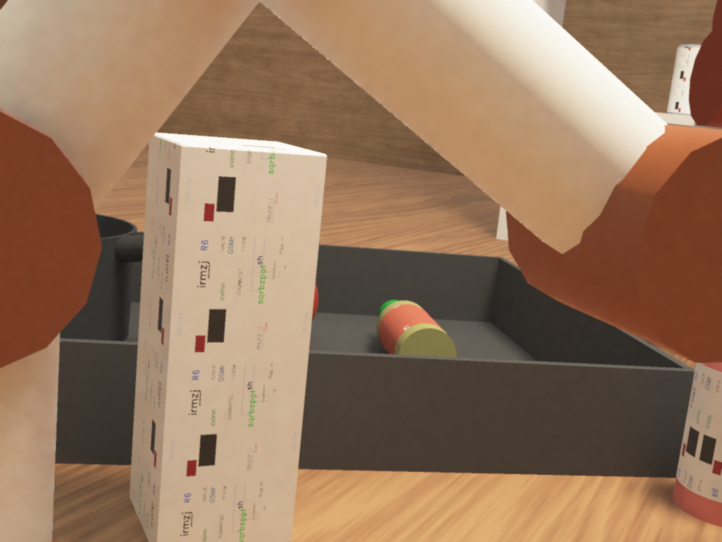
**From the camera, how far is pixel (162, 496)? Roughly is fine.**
43 cm.

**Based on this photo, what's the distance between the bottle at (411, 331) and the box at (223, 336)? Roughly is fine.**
approx 32 cm

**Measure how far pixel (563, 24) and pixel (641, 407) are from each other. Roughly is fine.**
Roughly 249 cm.

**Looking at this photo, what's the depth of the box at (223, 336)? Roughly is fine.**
The box at (223, 336) sits about 43 cm away.

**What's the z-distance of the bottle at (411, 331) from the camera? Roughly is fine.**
It's 73 cm away.

